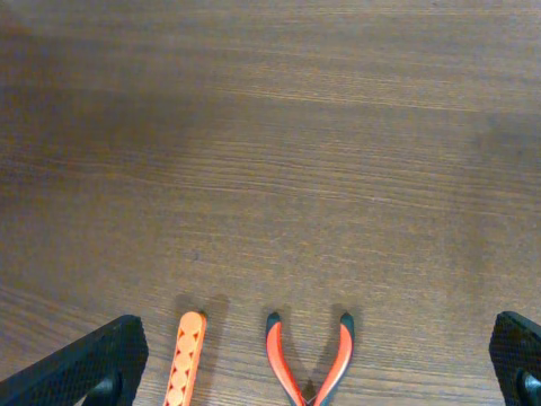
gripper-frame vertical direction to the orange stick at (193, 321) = down
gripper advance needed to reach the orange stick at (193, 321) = 0.158m
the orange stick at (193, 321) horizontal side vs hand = left
